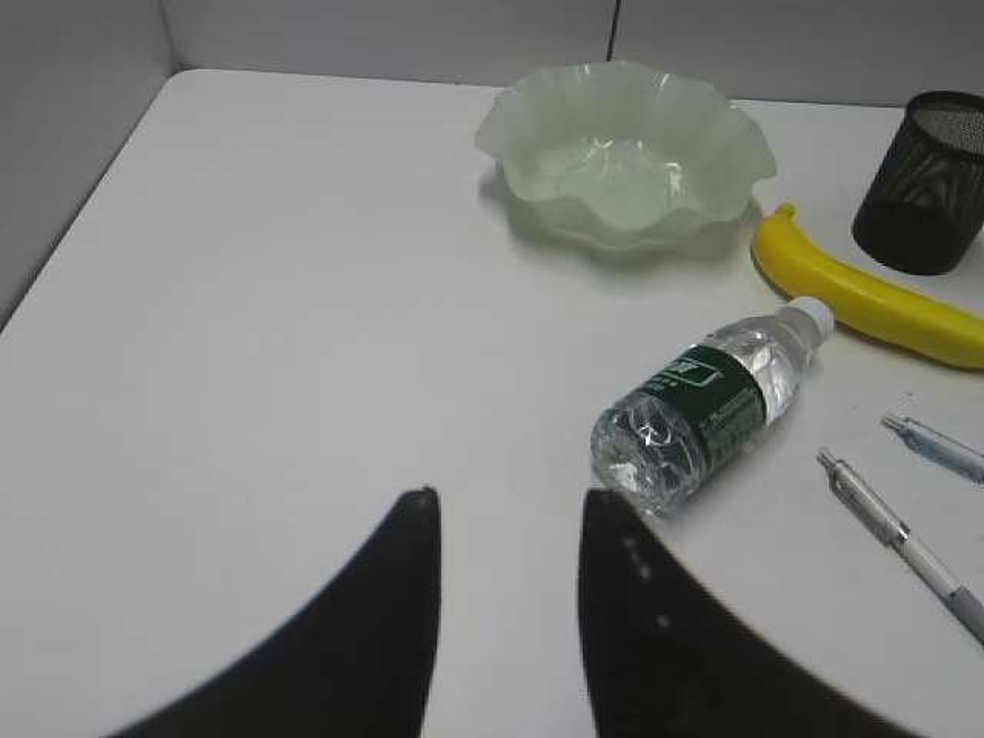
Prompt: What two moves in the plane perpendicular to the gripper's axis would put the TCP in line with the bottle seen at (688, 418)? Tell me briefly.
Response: Move the gripper 92 millimeters right and 96 millimeters down.

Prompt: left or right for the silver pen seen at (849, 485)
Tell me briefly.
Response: Looks like right.

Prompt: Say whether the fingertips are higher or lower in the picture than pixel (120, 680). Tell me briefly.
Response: The fingertips are higher in the picture.

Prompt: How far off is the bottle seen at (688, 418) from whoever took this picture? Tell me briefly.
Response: Looks like 370 millimeters.

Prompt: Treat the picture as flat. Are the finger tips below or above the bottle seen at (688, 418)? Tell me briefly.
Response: In the picture, the finger tips are below the bottle seen at (688, 418).

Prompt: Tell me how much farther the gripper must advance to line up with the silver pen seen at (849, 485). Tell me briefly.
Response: 256 millimeters from the fingertips.

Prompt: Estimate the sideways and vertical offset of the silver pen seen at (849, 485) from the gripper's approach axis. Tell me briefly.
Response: Go 189 millimeters right and 148 millimeters down.

